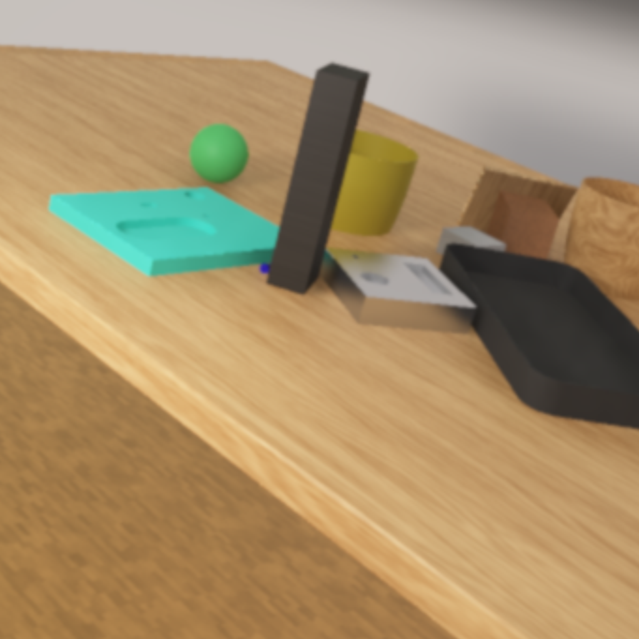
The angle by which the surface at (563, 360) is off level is 0°.
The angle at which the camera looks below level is 21°.
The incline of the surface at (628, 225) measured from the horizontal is 89°.
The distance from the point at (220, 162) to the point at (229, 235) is 8 in.
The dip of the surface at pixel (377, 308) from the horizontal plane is 89°.
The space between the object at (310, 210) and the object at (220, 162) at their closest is 9 in.
